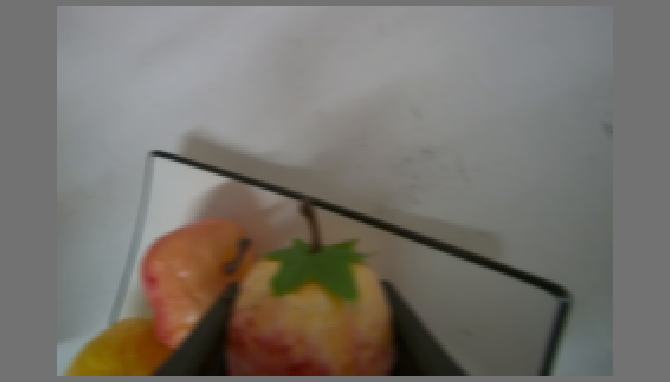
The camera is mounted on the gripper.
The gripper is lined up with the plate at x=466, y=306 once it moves 7 cm to the right and 1 cm down.
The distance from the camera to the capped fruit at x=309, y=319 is 7 cm.
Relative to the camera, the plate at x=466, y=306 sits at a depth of 10 cm.
